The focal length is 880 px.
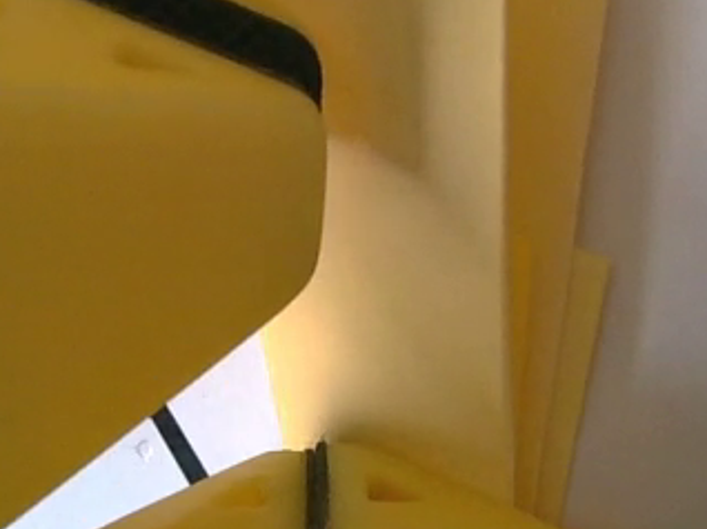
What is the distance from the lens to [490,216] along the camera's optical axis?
83 mm

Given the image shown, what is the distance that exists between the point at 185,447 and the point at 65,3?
0.246 feet

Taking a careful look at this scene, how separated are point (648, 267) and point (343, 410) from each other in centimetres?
3.8

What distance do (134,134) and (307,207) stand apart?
0.02 metres

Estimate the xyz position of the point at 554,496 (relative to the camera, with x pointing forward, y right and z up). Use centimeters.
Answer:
(8.5, 1.8, -2.1)

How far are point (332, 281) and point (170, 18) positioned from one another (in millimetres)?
37

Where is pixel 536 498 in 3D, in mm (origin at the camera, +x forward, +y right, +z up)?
(86, 17, -22)

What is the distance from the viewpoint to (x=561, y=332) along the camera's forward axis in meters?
0.08

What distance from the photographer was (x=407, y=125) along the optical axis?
8.9 centimetres

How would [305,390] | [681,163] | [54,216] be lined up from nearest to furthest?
[54,216] < [681,163] < [305,390]

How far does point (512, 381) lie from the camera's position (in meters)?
0.09

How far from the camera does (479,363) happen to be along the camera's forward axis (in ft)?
0.29

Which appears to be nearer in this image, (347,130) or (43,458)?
(43,458)

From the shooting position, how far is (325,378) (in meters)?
0.10

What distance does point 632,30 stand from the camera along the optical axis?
0.247ft

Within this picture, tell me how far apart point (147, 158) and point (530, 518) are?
4.9cm

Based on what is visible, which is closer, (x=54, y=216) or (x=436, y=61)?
(x=54, y=216)

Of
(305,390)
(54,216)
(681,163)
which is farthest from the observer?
(305,390)

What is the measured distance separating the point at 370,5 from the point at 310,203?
0.04m

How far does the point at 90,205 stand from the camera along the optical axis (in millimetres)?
48

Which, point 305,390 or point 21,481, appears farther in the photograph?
point 305,390

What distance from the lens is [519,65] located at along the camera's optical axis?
0.266ft

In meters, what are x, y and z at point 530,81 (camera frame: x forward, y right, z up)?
(0.080, 0.016, 0.017)
